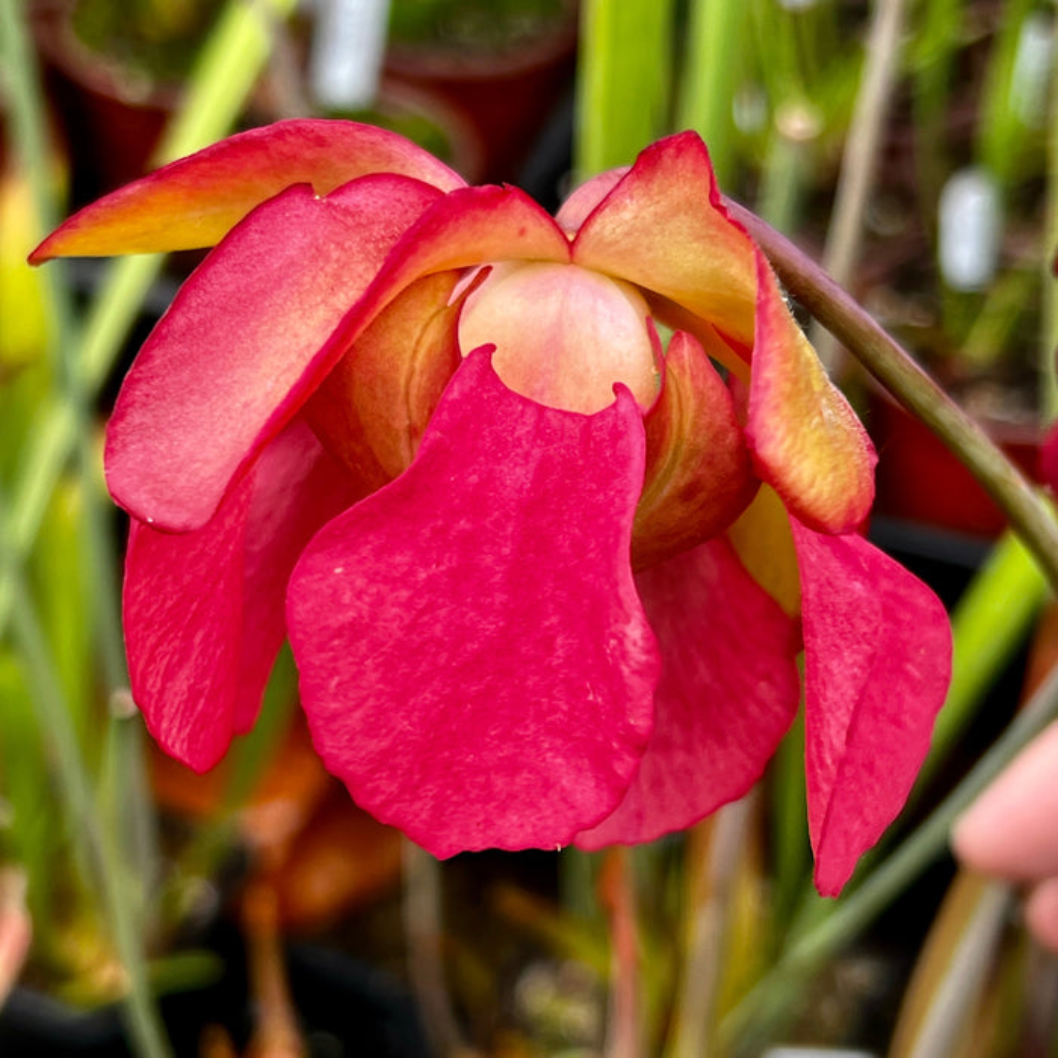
Query: what depth is the large pink petal at (482, 626) at
Don't use digits.
Result: Fourteen centimetres.
Query: Find the distance between the flower center at (563, 334) and the camera. Don't use digits.
Result: Fifteen centimetres.
Query: how far away is point (472, 838) from the camera in this shot
Don't use digits.
Result: Fifteen centimetres.
Query: Please tell me the depth of point (414, 197) as seen from the camera. Don't use digits.
Result: Fifteen centimetres.
